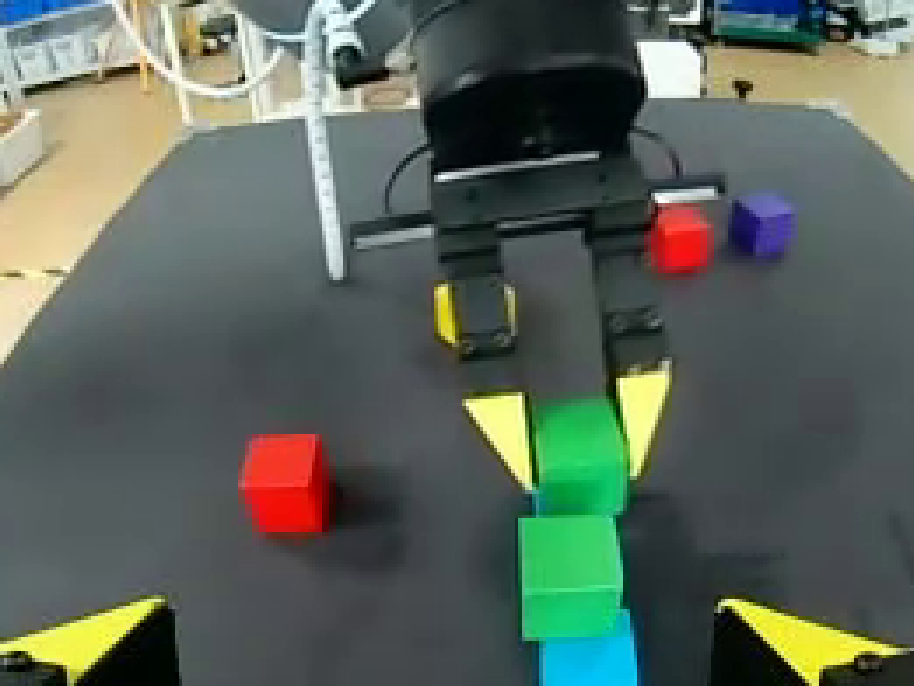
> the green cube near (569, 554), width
Somewhere near 3.0 centimeters.
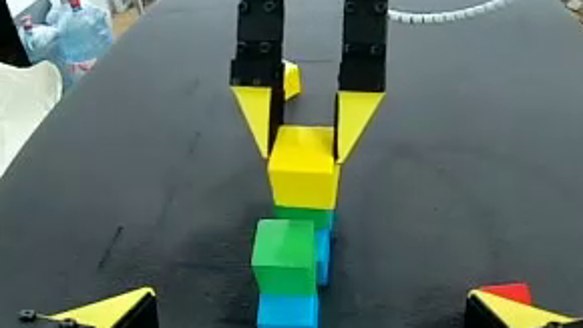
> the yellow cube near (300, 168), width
Somewhere near 3.3 centimeters.
